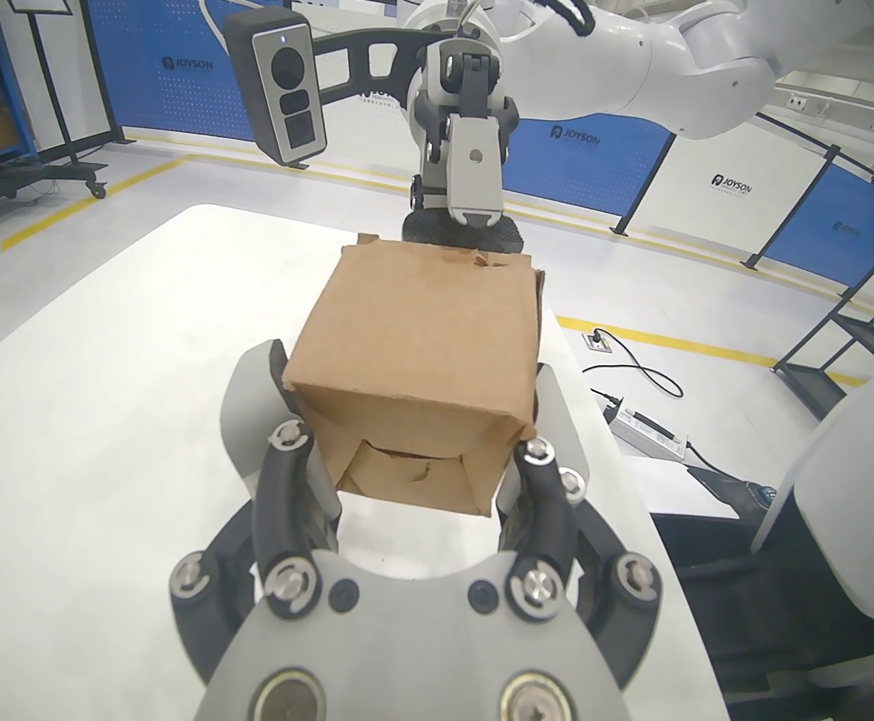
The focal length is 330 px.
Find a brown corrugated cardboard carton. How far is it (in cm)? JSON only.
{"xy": [411, 371], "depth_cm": 9.2}
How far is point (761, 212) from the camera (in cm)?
262.7
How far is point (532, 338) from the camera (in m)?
0.11
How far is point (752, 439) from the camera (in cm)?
126.9
